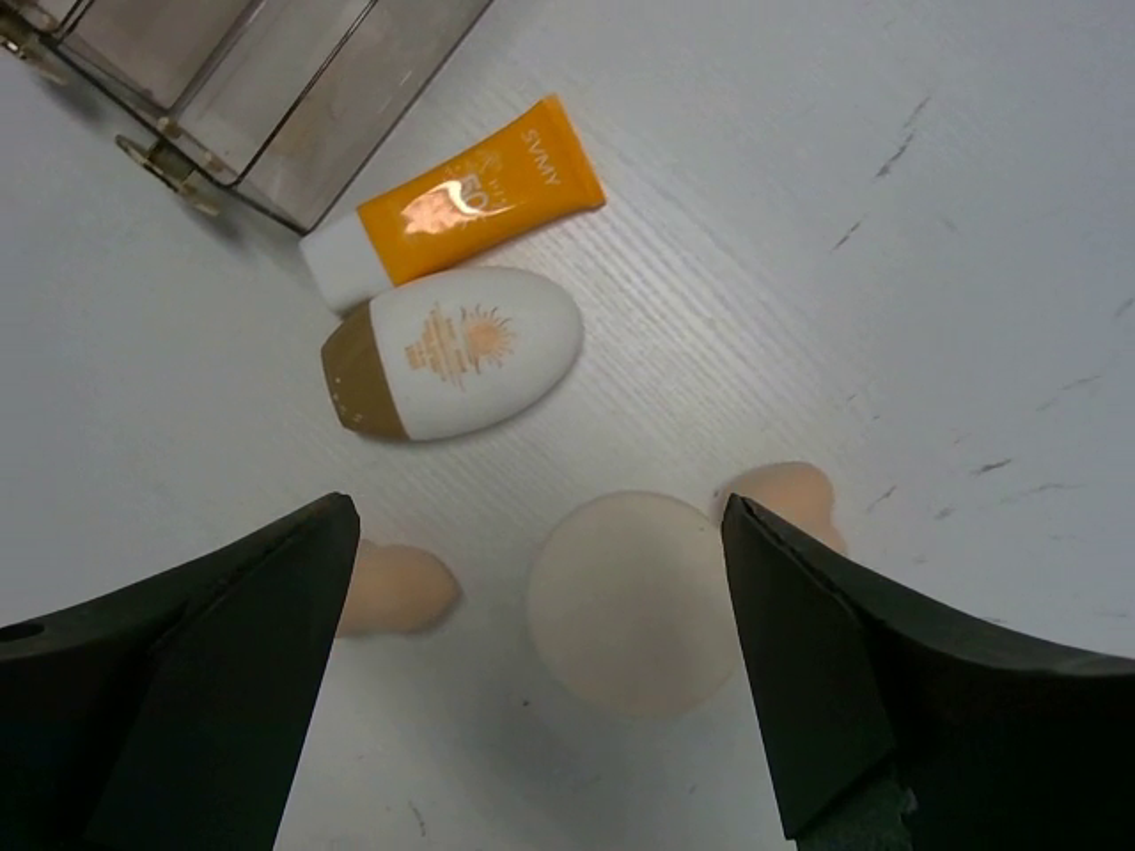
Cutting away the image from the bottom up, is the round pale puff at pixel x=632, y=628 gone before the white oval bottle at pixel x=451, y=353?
Yes
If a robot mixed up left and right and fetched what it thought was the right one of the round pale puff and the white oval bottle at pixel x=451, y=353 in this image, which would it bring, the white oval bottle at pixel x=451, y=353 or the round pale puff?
The white oval bottle
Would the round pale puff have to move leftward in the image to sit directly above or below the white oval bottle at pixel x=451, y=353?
Yes
